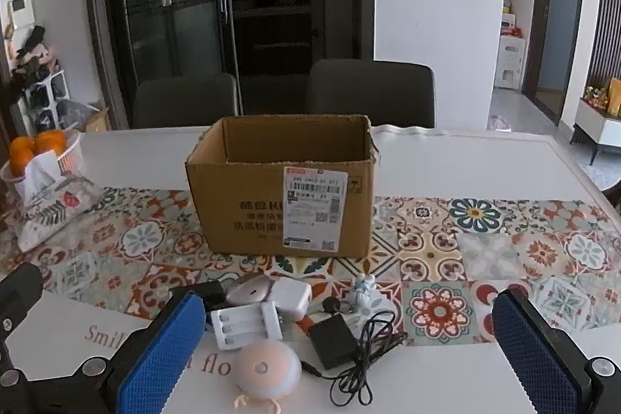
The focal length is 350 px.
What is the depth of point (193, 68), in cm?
176.9
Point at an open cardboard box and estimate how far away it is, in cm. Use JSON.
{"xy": [285, 191], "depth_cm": 42.5}
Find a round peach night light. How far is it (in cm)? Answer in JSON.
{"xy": [267, 369], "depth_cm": 31.3}
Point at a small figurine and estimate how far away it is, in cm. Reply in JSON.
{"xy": [364, 290], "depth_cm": 41.4}
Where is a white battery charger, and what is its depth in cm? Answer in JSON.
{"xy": [247, 325], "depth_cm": 37.2}
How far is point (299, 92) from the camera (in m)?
3.101
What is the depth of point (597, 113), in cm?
207.3
